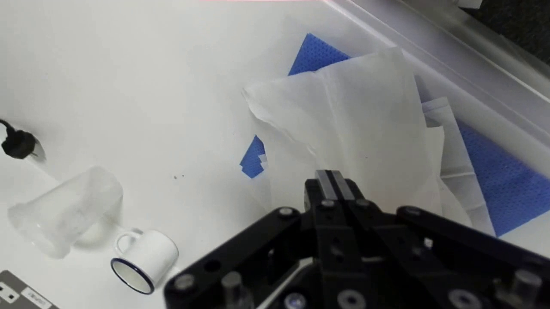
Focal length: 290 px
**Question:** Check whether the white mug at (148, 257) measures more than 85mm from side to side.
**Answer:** yes

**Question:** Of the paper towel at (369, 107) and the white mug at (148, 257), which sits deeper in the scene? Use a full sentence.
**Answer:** Of the two, the paper towel at (369, 107) and the white mug at (148, 257), the farther is the white mug.

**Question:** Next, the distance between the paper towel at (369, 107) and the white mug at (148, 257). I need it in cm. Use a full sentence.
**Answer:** The vector from the paper towel at (369, 107) to the white mug at (148, 257) has a length of 45.2cm.

